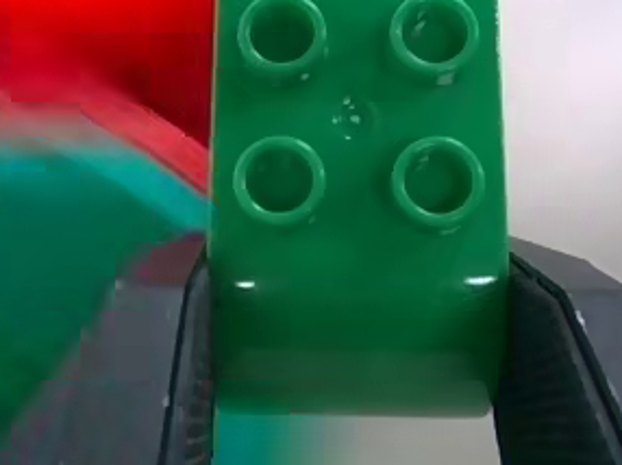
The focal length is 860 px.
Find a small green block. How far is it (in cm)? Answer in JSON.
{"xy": [359, 179], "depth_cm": 8.7}
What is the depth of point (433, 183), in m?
0.087
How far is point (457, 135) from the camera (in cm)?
8.7
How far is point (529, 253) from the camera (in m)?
0.088
